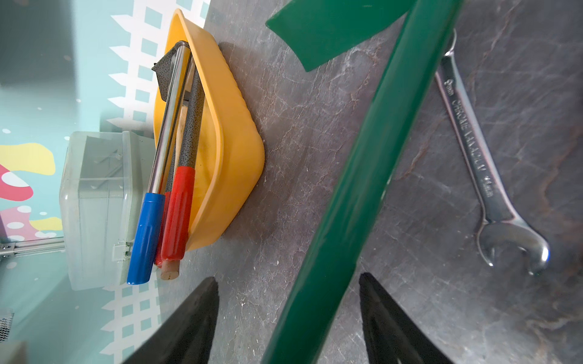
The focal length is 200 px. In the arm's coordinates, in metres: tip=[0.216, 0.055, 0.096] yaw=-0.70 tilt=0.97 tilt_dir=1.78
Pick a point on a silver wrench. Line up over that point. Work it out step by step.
Silver wrench: at (502, 228)
Spot straight below the gripper: (378, 254)
Error right in the image ≈ 0.066 m
Error up in the image ≈ 0.027 m
Image right, in the arm's axes = (cos(yaw), sin(yaw)) = (cos(-0.70), sin(-0.70)) = (0.765, -0.644)
Image up, in the arm's axes = (-sin(yaw), cos(yaw)) = (0.644, 0.765)
Move = error right · image right + error up · image up = 0.066 · (0.765, -0.644) + 0.027 · (0.644, 0.765) = (0.068, -0.022) m
New position = tip + move = (0.216, 0.055) + (0.068, -0.022) = (0.284, 0.033) m
Length of the move = √(0.068² + (-0.022)²) = 0.071 m
Lined up before moving (within 0.02 m)? 0.071 ≥ 0.02, so no
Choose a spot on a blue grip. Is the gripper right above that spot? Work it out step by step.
Blue grip: at (152, 207)
Spot straight below the gripper: (378, 254)
Error right in the image ≈ -0.264 m
Error up in the image ≈ 0.021 m
Image right, in the arm's axes = (cos(yaw), sin(yaw)) = (cos(-0.70), sin(-0.70)) = (0.765, -0.644)
Image up, in the arm's axes = (-sin(yaw), cos(yaw)) = (0.644, 0.765)
Move = error right · image right + error up · image up = -0.264 · (0.765, -0.644) + 0.021 · (0.644, 0.765) = (-0.188, 0.186) m
New position = tip + move = (0.216, 0.055) + (-0.188, 0.186) = (0.028, 0.241) m
Length of the move = √((-0.188)² + 0.186²) = 0.264 m
Lined up (within 0.02 m)? 0.264 ≥ 0.02, so no
